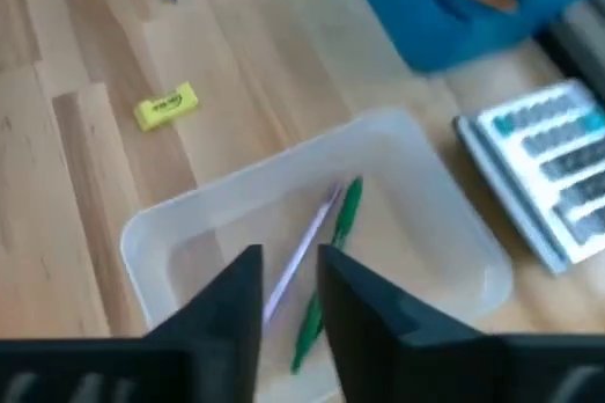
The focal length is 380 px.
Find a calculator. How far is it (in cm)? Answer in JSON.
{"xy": [544, 140], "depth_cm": 27.3}
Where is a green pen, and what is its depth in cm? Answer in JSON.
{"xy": [310, 331], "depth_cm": 24.6}
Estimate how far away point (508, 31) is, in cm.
29.1
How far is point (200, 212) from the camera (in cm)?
25.8
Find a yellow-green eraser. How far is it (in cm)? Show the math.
Location: (163, 109)
Edges: (138, 120), (193, 93)
Size in the image = √((193 − 138)² + (120 − 93)²) = 61 px
True size ≈ 4.8 cm
Depth = focal length × true size ÷ size in the image = 380 × 4.8 ÷ 61 = 29.9 cm
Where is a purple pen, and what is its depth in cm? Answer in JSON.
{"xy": [271, 306], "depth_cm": 25.3}
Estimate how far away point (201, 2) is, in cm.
33.6
